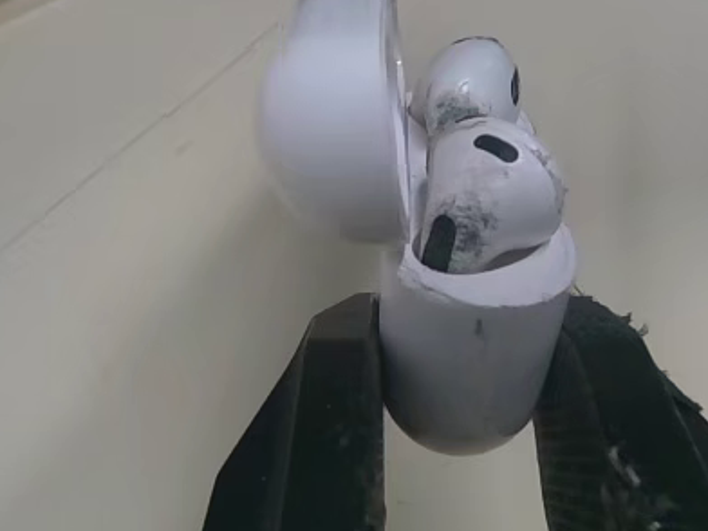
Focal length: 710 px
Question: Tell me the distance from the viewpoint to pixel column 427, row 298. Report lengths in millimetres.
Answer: 68 mm

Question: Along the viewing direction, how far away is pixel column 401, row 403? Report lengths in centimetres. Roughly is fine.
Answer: 8 cm

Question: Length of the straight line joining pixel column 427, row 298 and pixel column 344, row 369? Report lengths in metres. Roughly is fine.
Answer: 0.01 m

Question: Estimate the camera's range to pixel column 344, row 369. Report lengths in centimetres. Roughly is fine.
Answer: 7 cm

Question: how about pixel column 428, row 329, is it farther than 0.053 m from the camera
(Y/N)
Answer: Y

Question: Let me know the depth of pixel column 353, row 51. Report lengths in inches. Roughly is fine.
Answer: 3 in

